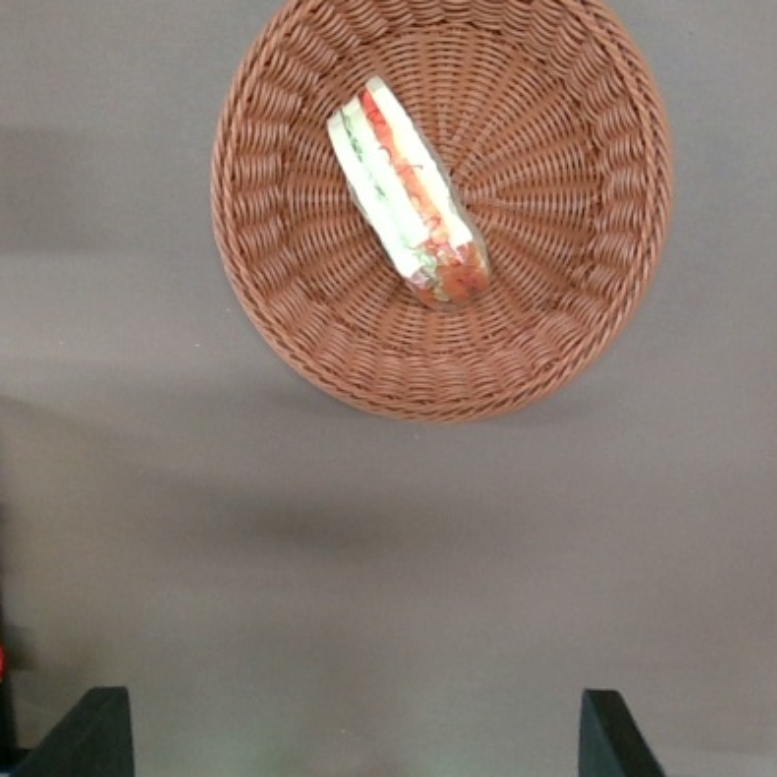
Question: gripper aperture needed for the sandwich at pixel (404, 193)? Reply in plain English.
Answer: I'd put it at 5.3 centimeters.

